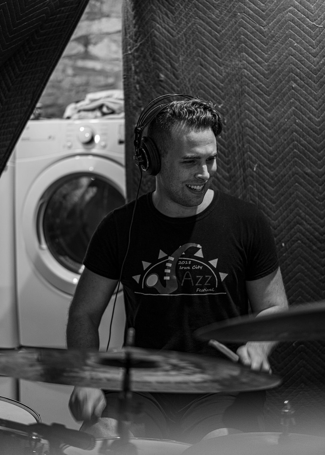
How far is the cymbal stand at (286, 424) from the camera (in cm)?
70.9
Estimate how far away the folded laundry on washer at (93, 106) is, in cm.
222.5
